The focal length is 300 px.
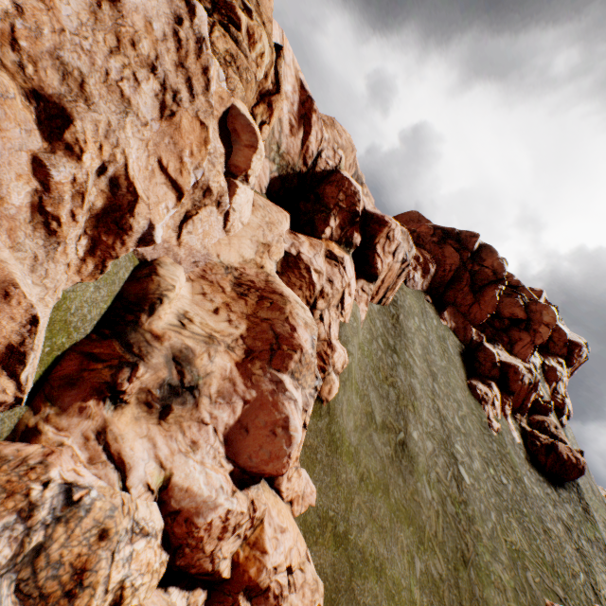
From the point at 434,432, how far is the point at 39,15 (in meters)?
28.2

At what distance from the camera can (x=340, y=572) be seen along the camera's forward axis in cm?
1233

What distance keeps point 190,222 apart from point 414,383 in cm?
2140

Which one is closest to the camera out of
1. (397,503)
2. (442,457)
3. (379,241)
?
(397,503)

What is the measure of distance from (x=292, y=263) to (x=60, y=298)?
10023mm

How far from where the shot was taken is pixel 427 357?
29641 millimetres

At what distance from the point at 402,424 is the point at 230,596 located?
1530 centimetres

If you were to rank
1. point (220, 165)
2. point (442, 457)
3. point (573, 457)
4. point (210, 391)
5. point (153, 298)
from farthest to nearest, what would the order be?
1. point (573, 457)
2. point (442, 457)
3. point (220, 165)
4. point (210, 391)
5. point (153, 298)

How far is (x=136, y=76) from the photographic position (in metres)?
5.72

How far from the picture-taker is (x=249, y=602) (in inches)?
340

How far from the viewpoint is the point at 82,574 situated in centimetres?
500

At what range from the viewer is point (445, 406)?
27672 millimetres

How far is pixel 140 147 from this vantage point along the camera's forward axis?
609 cm

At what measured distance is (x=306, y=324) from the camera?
1113 centimetres

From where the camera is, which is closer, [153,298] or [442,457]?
[153,298]

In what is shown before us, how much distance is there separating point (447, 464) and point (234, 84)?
27.5 meters

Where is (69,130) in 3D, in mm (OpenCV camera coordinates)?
(-3858, -2856, 5008)

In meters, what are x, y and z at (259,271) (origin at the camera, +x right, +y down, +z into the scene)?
(-1.80, -1.33, 12.67)

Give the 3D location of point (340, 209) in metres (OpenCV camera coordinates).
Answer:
(2.44, -6.08, 19.77)

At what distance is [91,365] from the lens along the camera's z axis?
21.2 ft

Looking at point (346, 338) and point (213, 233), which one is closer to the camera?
point (213, 233)

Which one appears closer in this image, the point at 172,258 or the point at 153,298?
the point at 153,298

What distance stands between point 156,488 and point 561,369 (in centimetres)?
6985
